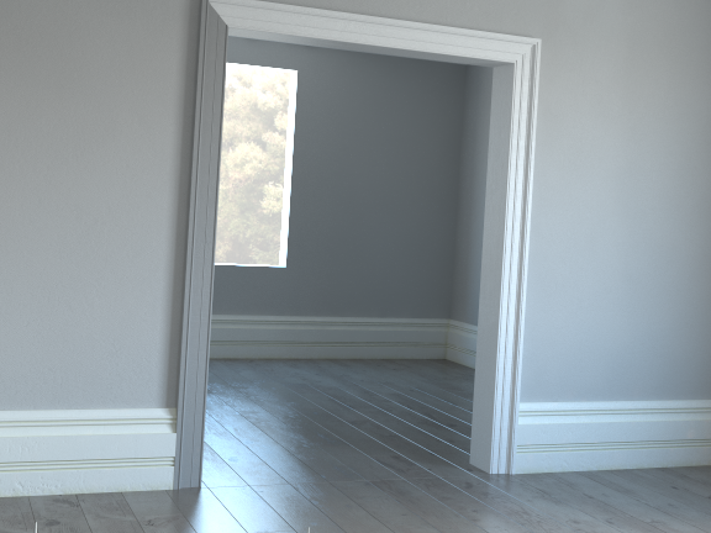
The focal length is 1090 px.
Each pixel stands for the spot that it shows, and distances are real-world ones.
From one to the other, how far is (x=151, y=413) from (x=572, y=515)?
1904 millimetres

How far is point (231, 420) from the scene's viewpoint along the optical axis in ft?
21.5

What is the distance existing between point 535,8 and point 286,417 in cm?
288

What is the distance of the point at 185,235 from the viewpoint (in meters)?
4.92

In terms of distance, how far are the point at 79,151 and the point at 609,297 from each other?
2.78 metres

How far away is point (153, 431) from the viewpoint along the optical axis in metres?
4.91

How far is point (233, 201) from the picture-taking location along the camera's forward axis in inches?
453

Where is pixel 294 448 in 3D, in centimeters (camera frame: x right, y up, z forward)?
(-32, -96, 589)

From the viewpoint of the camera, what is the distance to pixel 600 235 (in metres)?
5.67

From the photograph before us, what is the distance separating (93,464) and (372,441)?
5.97 feet

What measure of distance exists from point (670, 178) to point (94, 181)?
3.00 m

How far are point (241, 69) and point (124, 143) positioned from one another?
681cm

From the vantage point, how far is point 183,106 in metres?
4.88

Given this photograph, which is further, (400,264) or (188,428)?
(400,264)

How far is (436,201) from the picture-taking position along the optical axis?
31.9ft

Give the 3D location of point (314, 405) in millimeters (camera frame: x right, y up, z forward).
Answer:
(-265, -900, 7189)

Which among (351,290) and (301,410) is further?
(351,290)

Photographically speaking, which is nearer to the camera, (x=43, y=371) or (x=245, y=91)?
(x=43, y=371)

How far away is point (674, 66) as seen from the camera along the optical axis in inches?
227

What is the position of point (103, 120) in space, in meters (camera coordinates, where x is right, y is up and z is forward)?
(-1.09, 0.63, 4.77)

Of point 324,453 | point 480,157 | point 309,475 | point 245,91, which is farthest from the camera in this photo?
point 245,91

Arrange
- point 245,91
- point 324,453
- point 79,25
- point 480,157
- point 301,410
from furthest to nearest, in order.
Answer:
point 245,91
point 480,157
point 301,410
point 324,453
point 79,25

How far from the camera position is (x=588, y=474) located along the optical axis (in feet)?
18.4
